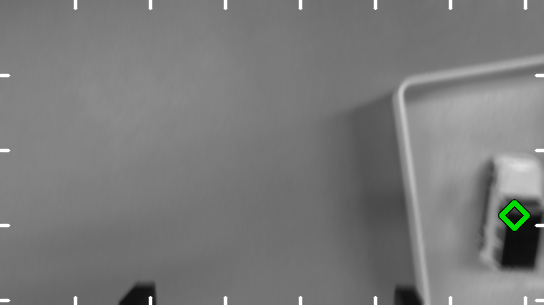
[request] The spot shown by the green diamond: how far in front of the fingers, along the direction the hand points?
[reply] Around 26.2 cm
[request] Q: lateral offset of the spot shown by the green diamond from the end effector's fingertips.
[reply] 23.5 cm to the right
